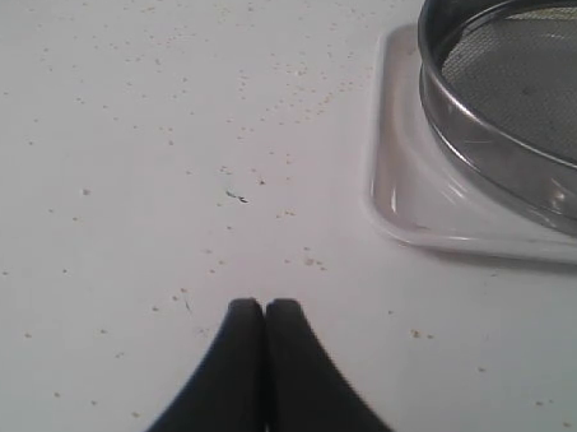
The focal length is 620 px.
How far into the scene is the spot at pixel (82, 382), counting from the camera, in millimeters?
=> Approximately 263 millimeters.
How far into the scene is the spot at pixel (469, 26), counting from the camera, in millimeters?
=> Approximately 394 millimeters.
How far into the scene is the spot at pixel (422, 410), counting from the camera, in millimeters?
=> Approximately 249 millimeters.
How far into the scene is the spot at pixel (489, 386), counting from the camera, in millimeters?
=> Approximately 255 millimeters.
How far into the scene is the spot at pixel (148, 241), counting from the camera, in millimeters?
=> Approximately 313 millimeters.
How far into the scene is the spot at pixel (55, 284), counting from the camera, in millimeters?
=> Approximately 297 millimeters.
